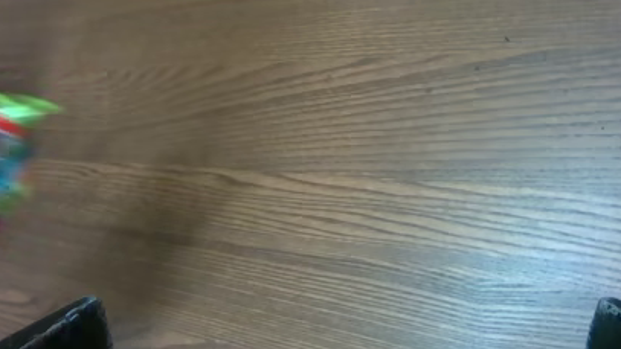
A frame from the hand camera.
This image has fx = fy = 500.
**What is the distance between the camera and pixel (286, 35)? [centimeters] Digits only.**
52.8

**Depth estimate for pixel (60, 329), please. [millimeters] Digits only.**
85

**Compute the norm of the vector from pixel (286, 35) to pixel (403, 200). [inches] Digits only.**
9.0

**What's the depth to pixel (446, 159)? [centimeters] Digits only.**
41.2

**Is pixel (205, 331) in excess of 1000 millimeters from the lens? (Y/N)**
N

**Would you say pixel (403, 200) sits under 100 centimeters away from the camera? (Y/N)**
Y

